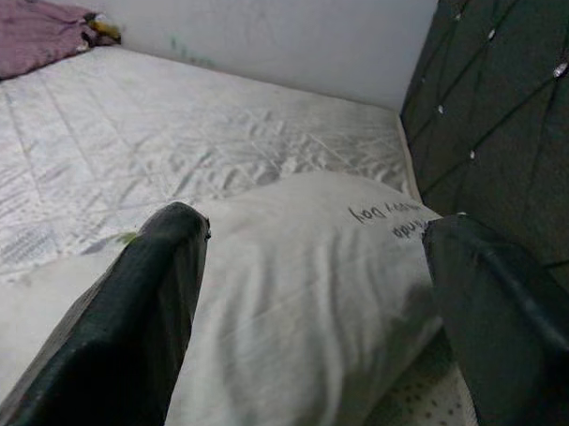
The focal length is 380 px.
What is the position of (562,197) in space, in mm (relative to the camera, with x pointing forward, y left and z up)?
(401, -291, 17)

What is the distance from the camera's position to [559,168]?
0.417 meters

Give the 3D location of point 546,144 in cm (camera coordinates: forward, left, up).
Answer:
(44.8, -30.6, 8.0)

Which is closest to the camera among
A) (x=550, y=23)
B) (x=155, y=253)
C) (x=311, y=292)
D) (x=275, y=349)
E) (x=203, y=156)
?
(x=155, y=253)

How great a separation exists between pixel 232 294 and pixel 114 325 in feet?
0.940

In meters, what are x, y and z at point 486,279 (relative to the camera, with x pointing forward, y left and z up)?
(0.072, -0.038, -0.013)

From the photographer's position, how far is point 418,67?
1151 mm

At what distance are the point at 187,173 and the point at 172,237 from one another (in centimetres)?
74.0

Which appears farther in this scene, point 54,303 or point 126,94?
point 126,94

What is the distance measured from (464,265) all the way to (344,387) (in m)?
0.278

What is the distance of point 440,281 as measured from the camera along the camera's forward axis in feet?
0.320

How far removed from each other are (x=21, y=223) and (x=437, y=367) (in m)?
0.637

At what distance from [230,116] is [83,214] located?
51.6cm

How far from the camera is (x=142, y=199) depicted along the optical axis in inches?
27.44

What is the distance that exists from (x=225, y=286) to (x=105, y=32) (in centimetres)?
133.3

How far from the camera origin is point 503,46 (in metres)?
0.615

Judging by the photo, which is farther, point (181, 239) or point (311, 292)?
point (311, 292)

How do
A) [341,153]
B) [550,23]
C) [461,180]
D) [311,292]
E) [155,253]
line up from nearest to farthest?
1. [155,253]
2. [311,292]
3. [550,23]
4. [461,180]
5. [341,153]

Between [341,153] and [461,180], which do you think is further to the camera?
[341,153]

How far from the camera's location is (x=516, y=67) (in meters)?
0.557

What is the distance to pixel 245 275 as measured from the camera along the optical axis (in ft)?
1.166

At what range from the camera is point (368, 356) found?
1.159 feet

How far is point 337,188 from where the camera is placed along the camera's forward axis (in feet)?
1.754
